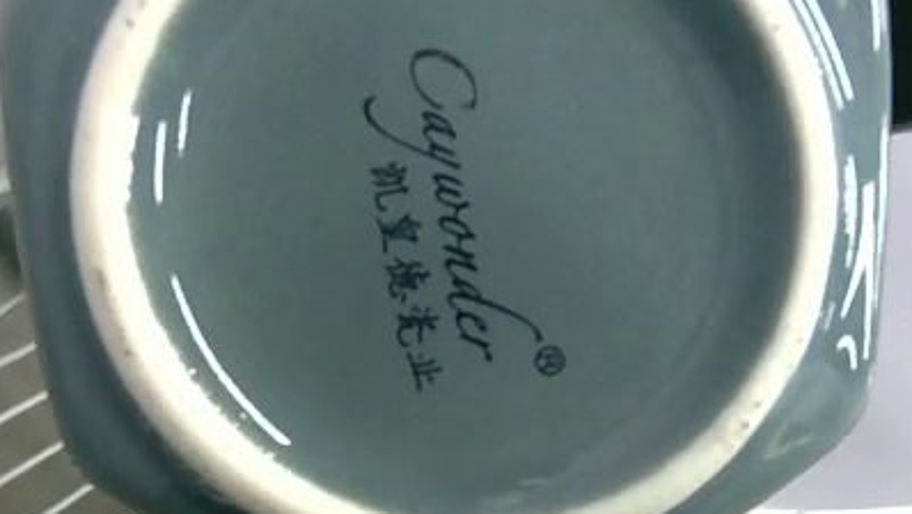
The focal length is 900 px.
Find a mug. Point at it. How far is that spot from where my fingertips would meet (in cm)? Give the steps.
Where the fingertips would meet: pixel (473, 479), depth ≈ 14.9 cm
Mug: pixel (447, 143), depth ≈ 6.1 cm
Forward = object depth − fingertip depth = 6.1 − 14.9 = -8.8 cm
Right of the fingertips ≈ -0.2 cm
Down from the fingertips ≈ -3.4 cm
Total distance = √(forward² + right² + down²) = √((-8.8)² + (-0.2)² + (-3.4)²) = 9.4 cm
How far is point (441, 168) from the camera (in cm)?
6.1
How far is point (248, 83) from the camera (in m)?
0.061
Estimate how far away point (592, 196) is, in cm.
6.2
